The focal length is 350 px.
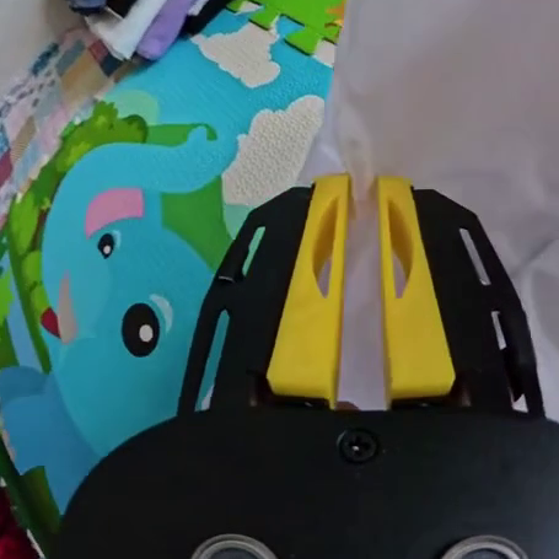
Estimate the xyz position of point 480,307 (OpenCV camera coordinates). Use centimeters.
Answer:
(4.5, 0.9, 7.1)

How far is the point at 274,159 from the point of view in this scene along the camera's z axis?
10.94 inches

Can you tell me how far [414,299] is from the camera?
7.7 cm

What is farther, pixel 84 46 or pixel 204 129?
pixel 84 46

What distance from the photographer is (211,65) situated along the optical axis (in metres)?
0.33

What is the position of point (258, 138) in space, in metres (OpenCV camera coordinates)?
(-0.022, -0.121, 0.288)

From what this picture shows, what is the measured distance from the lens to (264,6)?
32.1 cm

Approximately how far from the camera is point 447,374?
65 mm

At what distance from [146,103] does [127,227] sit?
0.484 ft

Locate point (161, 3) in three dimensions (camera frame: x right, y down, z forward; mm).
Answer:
(-159, -298, 311)

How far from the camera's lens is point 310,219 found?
0.327 feet

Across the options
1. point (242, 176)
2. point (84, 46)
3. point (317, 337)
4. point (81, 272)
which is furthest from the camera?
point (84, 46)

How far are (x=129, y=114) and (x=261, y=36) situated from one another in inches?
6.98

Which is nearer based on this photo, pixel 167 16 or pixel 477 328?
pixel 477 328

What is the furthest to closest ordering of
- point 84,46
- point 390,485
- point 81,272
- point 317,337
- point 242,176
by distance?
point 84,46, point 81,272, point 242,176, point 317,337, point 390,485

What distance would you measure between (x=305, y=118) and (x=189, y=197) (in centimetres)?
12.4

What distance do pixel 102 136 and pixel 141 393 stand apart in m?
0.28

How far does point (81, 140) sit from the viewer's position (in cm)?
38.8

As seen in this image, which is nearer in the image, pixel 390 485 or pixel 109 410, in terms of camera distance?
pixel 390 485

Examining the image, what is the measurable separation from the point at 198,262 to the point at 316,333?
22.7 centimetres

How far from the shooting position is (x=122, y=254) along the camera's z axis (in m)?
0.32

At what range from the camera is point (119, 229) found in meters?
0.33
